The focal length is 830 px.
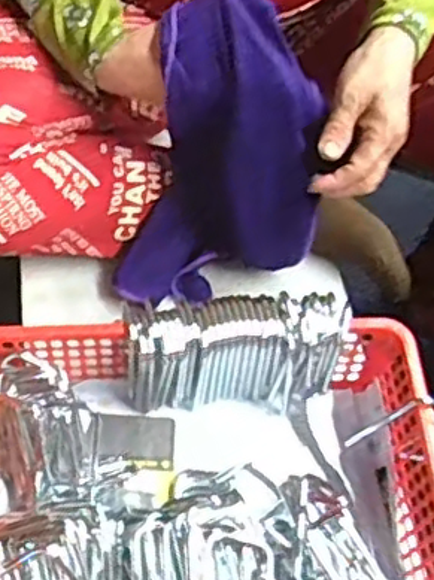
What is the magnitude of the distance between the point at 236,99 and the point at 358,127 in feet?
0.32

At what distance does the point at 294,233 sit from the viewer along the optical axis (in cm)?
75.4

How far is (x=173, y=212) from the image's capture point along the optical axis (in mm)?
748

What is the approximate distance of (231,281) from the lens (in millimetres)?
789

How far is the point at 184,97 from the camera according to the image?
0.67m

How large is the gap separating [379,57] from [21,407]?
0.39 meters

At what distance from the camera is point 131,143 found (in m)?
0.76

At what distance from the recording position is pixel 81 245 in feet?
2.46

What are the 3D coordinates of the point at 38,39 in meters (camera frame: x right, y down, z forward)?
(-0.154, -0.214, 0.717)

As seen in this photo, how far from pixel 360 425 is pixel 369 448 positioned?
2.2 cm

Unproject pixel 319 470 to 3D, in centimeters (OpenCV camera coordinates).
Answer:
(8.5, 15.1, 69.7)

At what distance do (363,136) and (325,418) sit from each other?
22.8 centimetres

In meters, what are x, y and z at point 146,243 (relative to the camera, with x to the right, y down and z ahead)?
(-0.064, -0.041, 0.753)

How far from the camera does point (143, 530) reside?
0.57 m

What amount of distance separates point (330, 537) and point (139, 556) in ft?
0.45

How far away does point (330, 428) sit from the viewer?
2.273ft

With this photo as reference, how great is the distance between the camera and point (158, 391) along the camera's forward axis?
669mm
